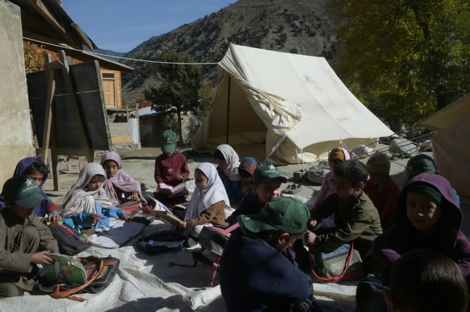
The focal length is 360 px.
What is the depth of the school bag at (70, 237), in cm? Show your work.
Edge pixels: (47, 224), (79, 253)
Actual size ≈ 36.7 cm
Size in the image = √((79 - 47)² + (253 - 224)²) = 43 px
Distance = focal length × actual size / size in the image = 360 × 36.7 / 43 = 307.3 cm
